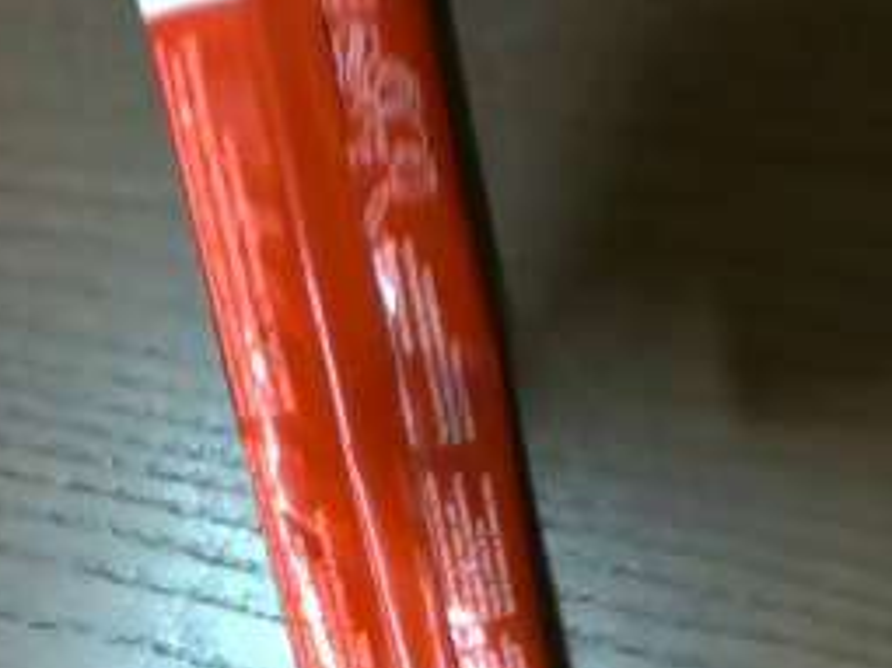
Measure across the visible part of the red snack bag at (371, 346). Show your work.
True span ≈ 2.8 cm
Endpoints: (232, 379), (488, 320)
Span in the image = √((488 - 232)² + (379 - 320)²) = 263 px
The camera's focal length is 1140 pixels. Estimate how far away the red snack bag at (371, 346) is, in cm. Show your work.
Distance from the camera = focal length × true span / span in the image = 1140 × 2.8 / 263 = 12.1 cm
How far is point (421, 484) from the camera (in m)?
0.124
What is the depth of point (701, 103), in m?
0.120
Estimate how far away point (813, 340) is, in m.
0.124
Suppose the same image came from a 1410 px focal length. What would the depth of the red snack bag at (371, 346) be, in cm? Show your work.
Distance from the camera = focal length × true span / span in the image = 1410 × 2.8 / 263 = 15.0 cm
